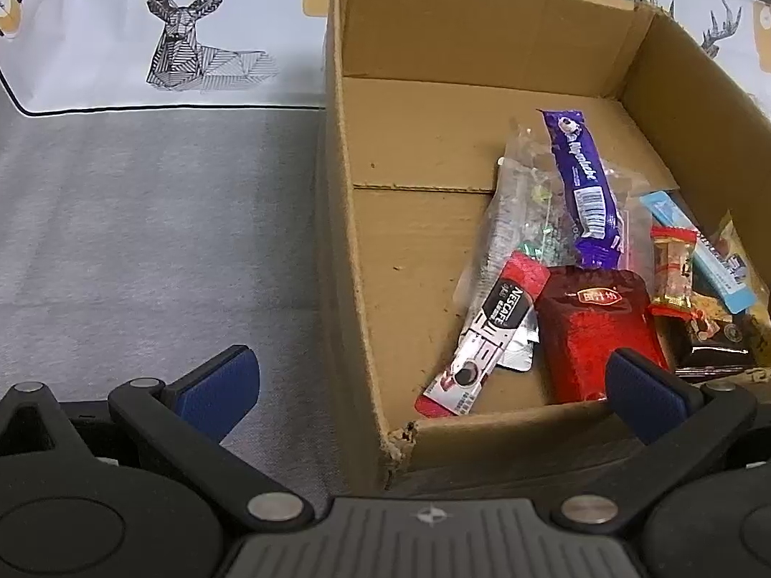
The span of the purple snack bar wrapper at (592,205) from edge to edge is 3 cm.
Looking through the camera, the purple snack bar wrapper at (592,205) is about 30 cm away.
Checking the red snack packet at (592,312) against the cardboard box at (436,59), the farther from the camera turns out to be the cardboard box.
